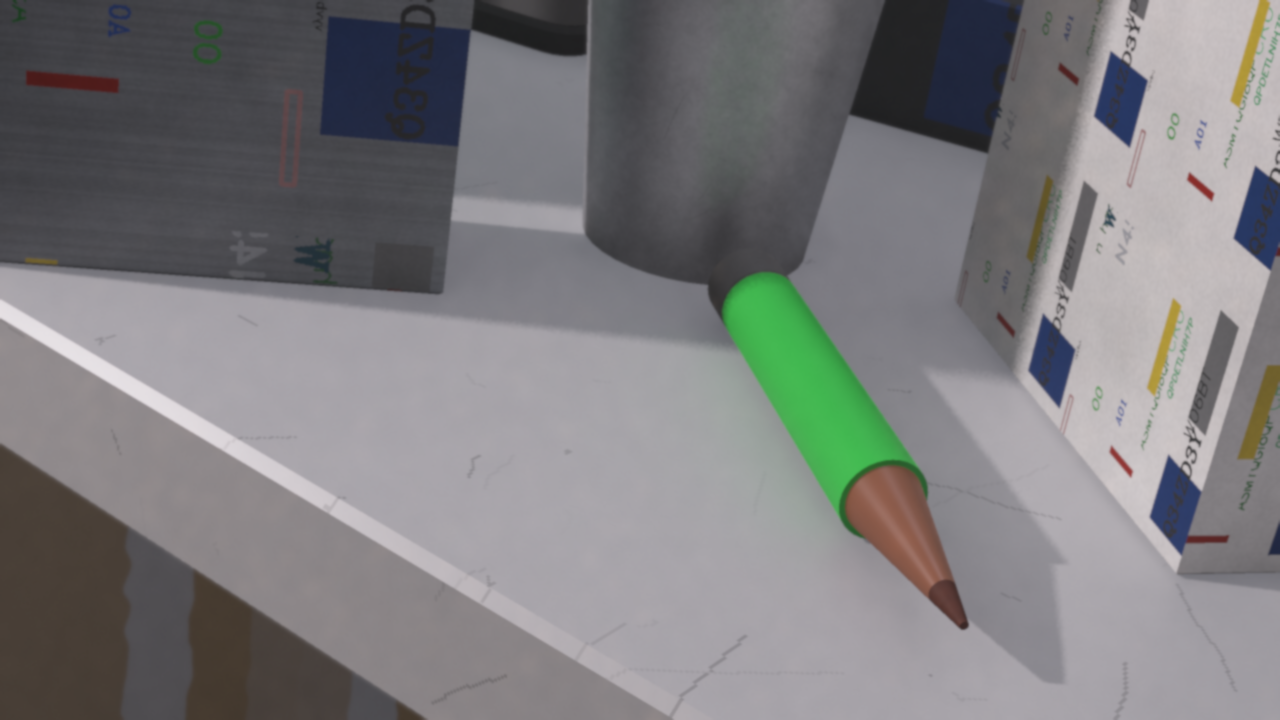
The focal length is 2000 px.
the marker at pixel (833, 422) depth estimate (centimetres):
33.2
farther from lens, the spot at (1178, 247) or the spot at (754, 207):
spot at (754, 207)
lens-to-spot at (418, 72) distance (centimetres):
36.3
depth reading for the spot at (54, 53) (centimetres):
35.3
